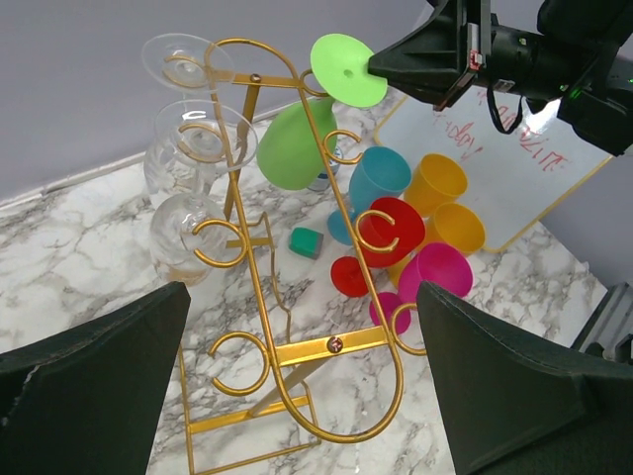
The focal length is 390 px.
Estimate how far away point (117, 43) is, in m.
0.482
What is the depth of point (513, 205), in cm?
72.4
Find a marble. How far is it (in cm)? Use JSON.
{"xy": [75, 261], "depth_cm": 53.3}
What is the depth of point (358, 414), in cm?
54.6
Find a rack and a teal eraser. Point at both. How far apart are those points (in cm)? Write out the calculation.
Rack: pixel (304, 356), depth ≈ 22.0 cm
Teal eraser: pixel (307, 241), depth ≈ 63.8 cm
Gap across the image ≈ 6.7 cm
Depth gap = 63.8 − 22.0 = 41.8 cm
Straight-line distance = √(gap across the image² + depth gap²) = √(6.7² + 41.8²) = 42.3 cm
